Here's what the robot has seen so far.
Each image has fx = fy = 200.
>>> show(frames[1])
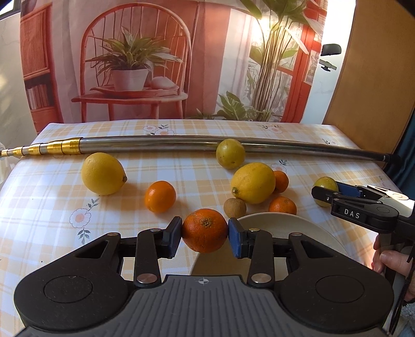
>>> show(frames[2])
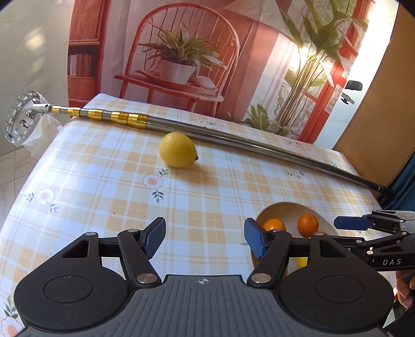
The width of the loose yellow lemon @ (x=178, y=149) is 2.2 in.
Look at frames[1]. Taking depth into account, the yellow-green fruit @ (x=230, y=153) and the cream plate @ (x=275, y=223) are 4.9 in apart.
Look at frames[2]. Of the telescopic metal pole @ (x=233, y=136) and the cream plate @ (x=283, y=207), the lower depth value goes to the cream plate.
